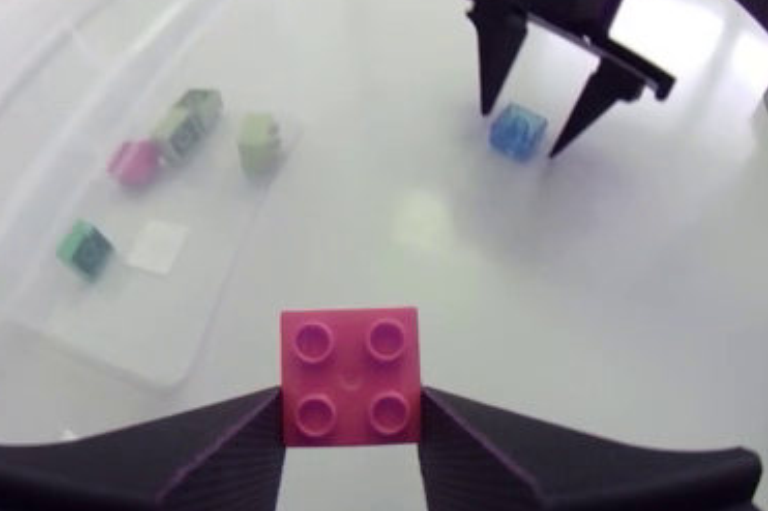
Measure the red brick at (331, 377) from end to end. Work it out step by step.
Physical span ≈ 3.3 cm
Edge pixels: (280, 379), (418, 375)
Span in the image = √((418 − 280)² + (379 − 375)²) = 138 px
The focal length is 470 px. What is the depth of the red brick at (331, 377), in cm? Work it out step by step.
Depth = focal length × physical span ÷ span in the image = 470 × 3.3 ÷ 138 = 11.2 cm
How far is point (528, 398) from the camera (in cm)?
23.9
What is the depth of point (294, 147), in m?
0.344
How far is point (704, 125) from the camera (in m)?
0.324
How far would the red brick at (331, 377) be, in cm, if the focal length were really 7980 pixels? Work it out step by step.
Depth = focal length × physical span ÷ span in the image = 7980 × 3.3 ÷ 138 = 190.8 cm
